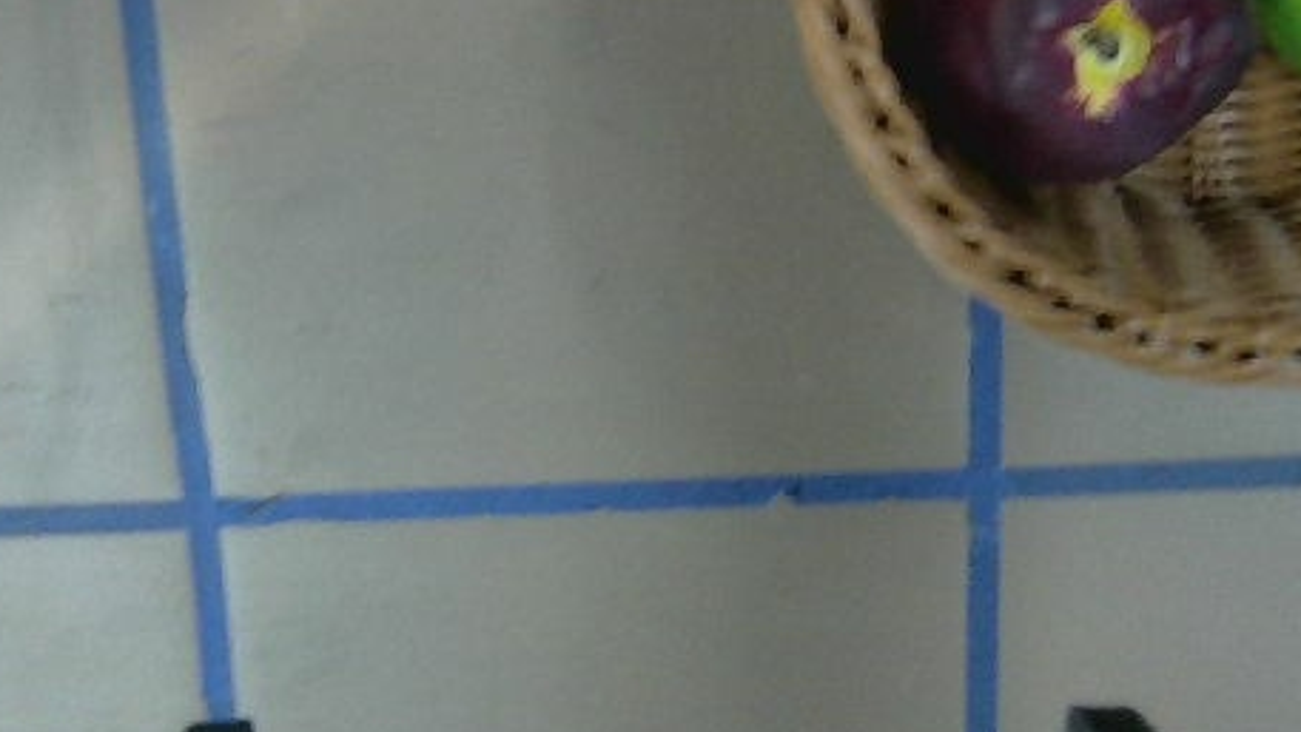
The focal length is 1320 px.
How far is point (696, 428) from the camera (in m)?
0.39
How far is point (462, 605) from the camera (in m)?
0.40
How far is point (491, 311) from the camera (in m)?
0.38
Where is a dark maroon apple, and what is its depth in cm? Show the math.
Pixel: (1083, 9)
Edges: (918, 24), (1256, 24)
Size in pixels = 1256 - 918 = 338 px
Real size ≈ 7.4 cm
Distance = focal length · real size / size in pixels = 1320 · 7.4 / 338 = 28.9 cm
